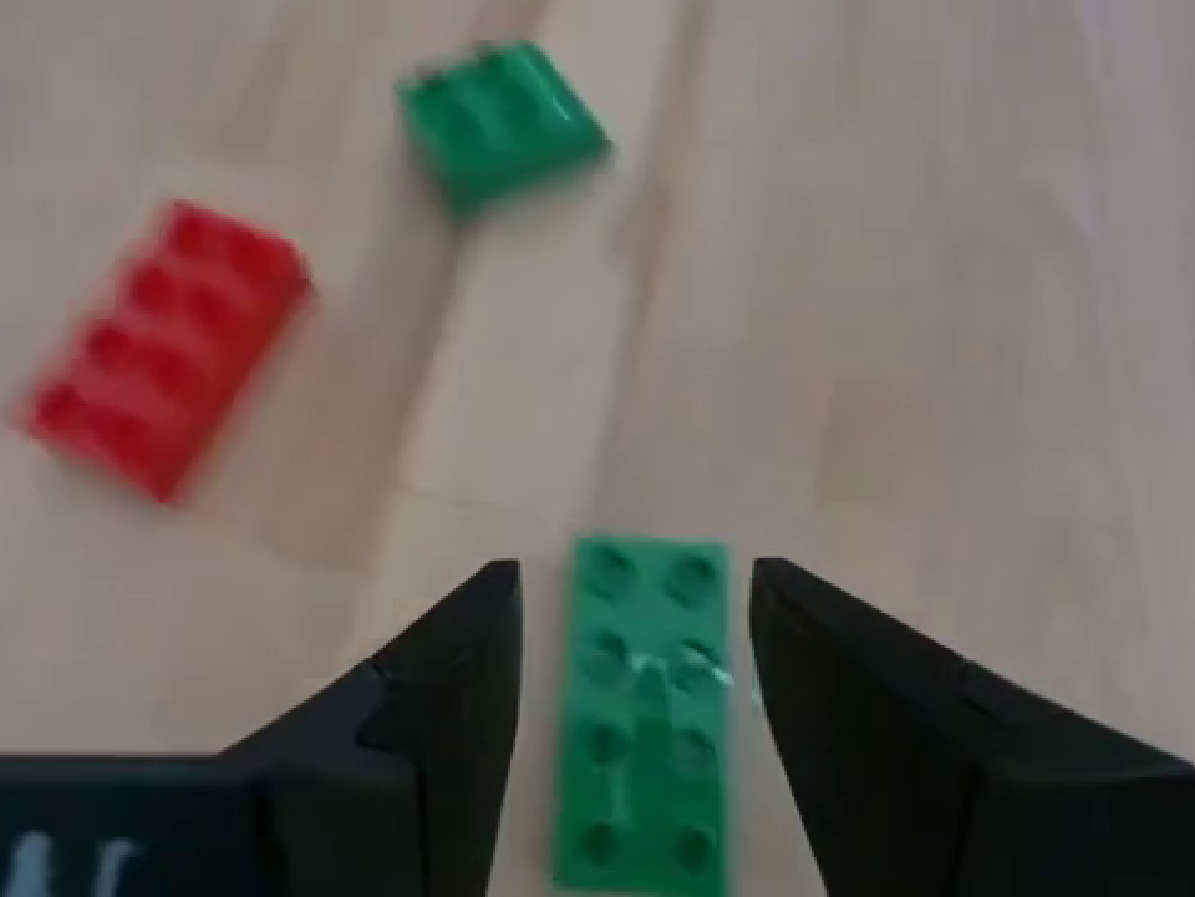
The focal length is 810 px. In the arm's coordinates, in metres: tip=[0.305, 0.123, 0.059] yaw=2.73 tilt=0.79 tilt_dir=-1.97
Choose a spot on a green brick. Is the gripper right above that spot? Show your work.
Green brick: pixel (643, 743)
Spot straight below the gripper: (624, 627)
Offset right in the image ≈ 0.002 m
Offset up in the image ≈ -0.019 m
Image right, in the arm's axes = (cos(yaw), sin(yaw)) = (cos(2.73), sin(2.73)) = (-0.916, 0.400)
Image up, in the arm's axes = (-sin(yaw), cos(yaw)) = (-0.400, -0.916)
Move = offset right × image right + offset up × image up = 0.002 × (-0.916, 0.400) + (-0.019) × (-0.400, -0.916) = (0.006, 0.018) m
New position = tip + move = (0.305, 0.123) + (0.006, 0.018) = (0.311, 0.141) m
Length of the move = √(0.006² + 0.018²) = 0.019 m
Lined up (within 0.02 m)? 0.019 < 0.02, so yes
